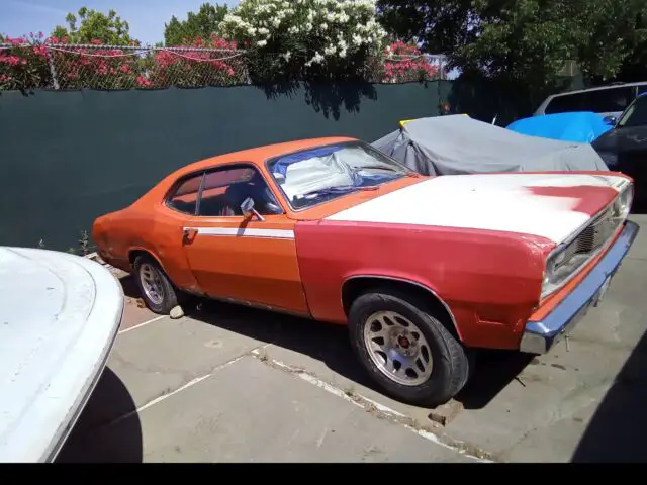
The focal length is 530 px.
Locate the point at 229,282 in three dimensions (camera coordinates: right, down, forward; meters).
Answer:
(-0.71, 0.30, 4.05)

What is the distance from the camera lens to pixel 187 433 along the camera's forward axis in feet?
10.2

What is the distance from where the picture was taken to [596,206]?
3.09 m

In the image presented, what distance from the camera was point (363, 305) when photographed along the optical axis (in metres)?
3.12

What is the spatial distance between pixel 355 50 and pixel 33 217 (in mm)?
6023

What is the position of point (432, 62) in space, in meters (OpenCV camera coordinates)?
(2.51, -4.17, 12.34)

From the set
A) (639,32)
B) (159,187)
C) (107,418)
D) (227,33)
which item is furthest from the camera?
(639,32)

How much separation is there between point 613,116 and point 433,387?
7562mm

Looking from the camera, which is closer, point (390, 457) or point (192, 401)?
point (390, 457)

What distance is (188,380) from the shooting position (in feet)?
12.4

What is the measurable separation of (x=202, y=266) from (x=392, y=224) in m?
1.83

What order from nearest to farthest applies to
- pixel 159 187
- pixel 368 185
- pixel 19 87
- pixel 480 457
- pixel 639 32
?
pixel 480 457, pixel 368 185, pixel 159 187, pixel 19 87, pixel 639 32

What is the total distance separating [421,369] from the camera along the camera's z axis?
306 centimetres

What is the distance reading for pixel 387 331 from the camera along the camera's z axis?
10.3 ft

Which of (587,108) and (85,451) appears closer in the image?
(85,451)

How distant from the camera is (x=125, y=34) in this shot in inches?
950

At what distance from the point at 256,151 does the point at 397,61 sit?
8044 mm

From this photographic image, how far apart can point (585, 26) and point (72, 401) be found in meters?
13.4

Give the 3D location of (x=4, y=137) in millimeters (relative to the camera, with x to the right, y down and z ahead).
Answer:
(-3754, -1231, 6277)

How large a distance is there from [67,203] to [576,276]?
6157mm

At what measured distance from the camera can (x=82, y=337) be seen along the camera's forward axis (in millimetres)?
2268

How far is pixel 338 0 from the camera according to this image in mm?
9383
